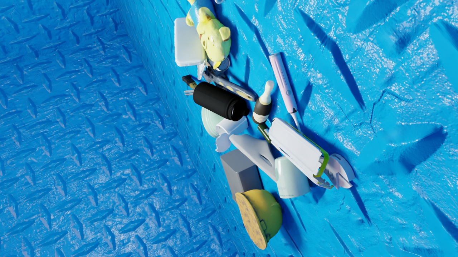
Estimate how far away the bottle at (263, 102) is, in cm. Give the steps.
Opposite edges: (272, 80), (257, 124)
Actual size parallel to the image plane ≈ 12.3 cm
Size in the image = √((272 − 257)² + (124 − 80)²) = 46 px
Focal length ≈ 330 px
Depth = focal length × actual size ÷ size in the image = 330 × 12.3 ÷ 46 = 88.2 cm
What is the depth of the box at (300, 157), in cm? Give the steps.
Opposite edges: (270, 128), (333, 186)
Actual size parallel to the image plane ≈ 20.4 cm
Size in the image = √((333 − 270)² + (186 − 128)²) = 86 px
Depth = focal length × actual size ÷ size in the image = 330 × 20.4 ÷ 86 = 78.3 cm
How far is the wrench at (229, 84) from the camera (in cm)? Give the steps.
Opposite edges: (204, 71), (255, 101)
Actual size parallel to the image plane ≈ 18.8 cm
Size in the image = √((255 − 204)² + (101 − 71)²) = 59 px
Depth = focal length × actual size ÷ size in the image = 330 × 18.8 ÷ 59 = 105.2 cm
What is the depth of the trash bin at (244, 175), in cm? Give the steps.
Opposite edges: (234, 149), (247, 190)
Actual size parallel to the image plane ≈ 18.0 cm
Size in the image = √((247 − 234)² + (190 − 149)²) = 43 px
Depth = focal length × actual size ÷ size in the image = 330 × 18.0 ÷ 43 = 138.1 cm
